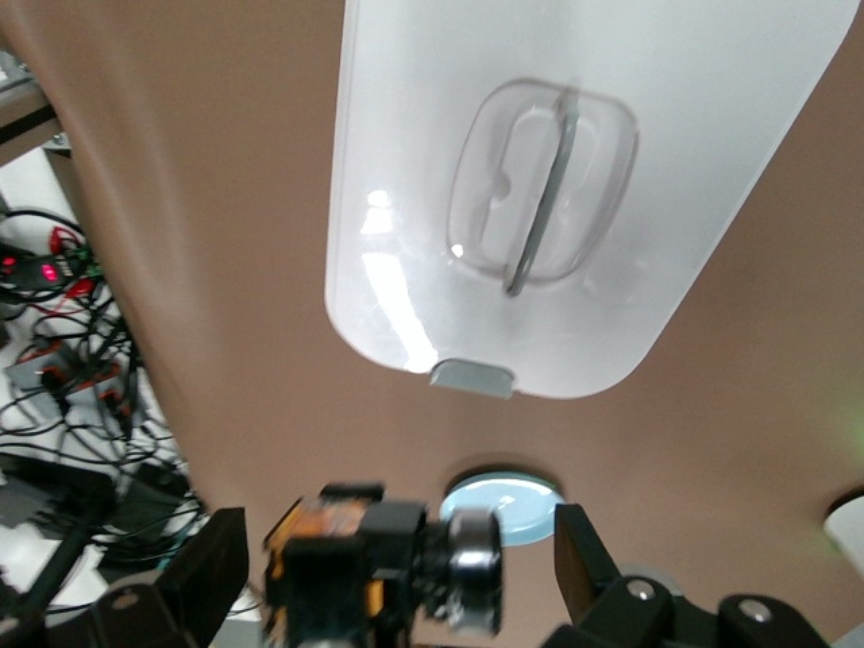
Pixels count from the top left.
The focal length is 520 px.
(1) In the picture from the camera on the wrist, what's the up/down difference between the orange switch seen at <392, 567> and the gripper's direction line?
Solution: down: 0.041 m
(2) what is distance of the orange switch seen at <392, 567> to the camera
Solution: about 0.207 m
